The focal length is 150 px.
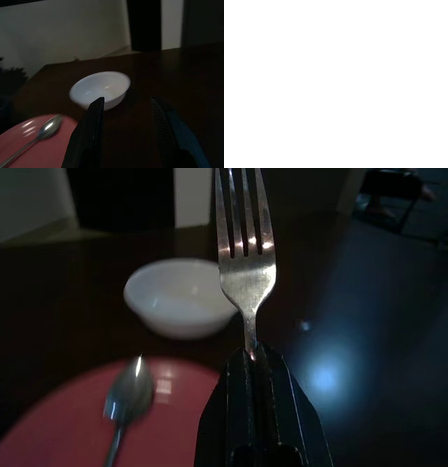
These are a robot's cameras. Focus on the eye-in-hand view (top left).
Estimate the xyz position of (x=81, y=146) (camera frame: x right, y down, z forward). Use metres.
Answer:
(-0.013, 0.027, 0.066)

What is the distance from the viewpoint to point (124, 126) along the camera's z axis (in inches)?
12.10

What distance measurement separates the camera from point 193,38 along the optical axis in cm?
90.9

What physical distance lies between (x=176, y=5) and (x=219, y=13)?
22.3 centimetres

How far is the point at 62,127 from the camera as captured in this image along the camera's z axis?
12.47 inches

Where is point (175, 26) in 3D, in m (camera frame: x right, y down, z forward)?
(0.381, -0.349, 0.908)

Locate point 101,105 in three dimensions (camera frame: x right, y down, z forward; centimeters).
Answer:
(-0.7, 1.3, 9.4)

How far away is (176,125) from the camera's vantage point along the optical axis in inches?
2.91

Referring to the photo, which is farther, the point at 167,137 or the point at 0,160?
the point at 0,160

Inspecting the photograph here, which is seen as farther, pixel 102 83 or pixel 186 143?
pixel 102 83

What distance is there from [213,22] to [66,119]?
916 millimetres

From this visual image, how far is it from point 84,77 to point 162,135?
0.481 metres

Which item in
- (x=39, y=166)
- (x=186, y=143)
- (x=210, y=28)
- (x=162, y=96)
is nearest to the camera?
(x=186, y=143)

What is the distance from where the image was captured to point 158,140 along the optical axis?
0.088m

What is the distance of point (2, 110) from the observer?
0.364 meters

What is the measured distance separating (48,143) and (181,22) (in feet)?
3.045

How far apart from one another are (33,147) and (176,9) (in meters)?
0.955

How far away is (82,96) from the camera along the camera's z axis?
39.2 cm

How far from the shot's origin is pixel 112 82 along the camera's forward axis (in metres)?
0.417

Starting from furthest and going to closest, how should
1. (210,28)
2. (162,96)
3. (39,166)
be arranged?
(210,28) → (162,96) → (39,166)

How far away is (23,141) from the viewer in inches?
11.91

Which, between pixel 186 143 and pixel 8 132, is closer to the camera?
pixel 186 143

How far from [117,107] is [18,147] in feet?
0.703
